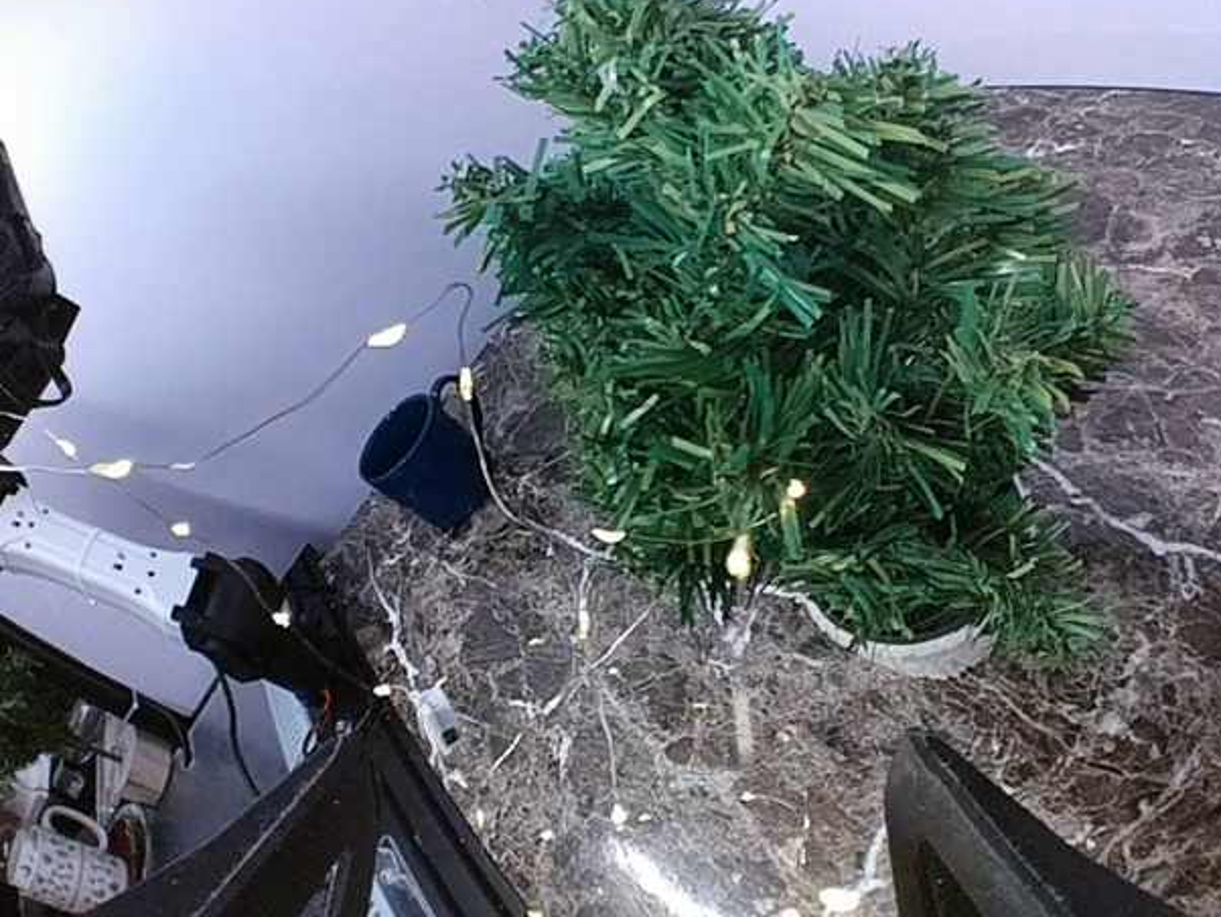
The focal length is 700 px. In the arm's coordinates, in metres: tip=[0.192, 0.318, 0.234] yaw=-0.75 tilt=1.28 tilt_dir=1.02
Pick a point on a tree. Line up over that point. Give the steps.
Tree: at (792, 276)
Where the gripper would land: (929, 877)
Offset right in the image ≈ 0.043 m, after correcting for the viewing angle (in raw pixels, the point is left of the landing spot)
Offset up in the image ≈ 0.085 m
Image right, in the arm's axes = (cos(yaw), sin(yaw)) = (cos(-0.75), sin(-0.75)) = (0.732, -0.682)
Image up, in the arm's axes = (-sin(yaw), cos(yaw)) = (0.682, 0.732)
Move = offset right · image right + offset up · image up = 0.043 · (0.732, -0.682) + 0.085 · (0.682, 0.732) = (0.089, 0.033) m
Target = tip + move = (0.192, 0.318) + (0.089, 0.033) = (0.281, 0.351) m
Distance to move = √(0.089² + 0.033²) = 0.095 m
Lined up before the move (within 0.02 m)? 0.095 ≥ 0.02, so no
